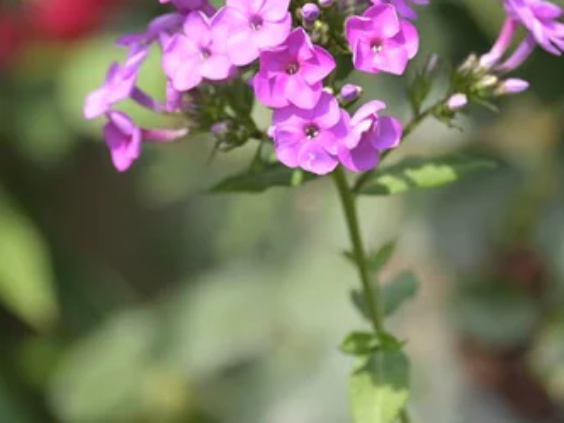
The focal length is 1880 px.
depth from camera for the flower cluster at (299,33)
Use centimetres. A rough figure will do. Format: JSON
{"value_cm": 47}

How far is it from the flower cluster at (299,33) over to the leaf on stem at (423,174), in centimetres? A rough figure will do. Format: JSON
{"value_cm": 6}

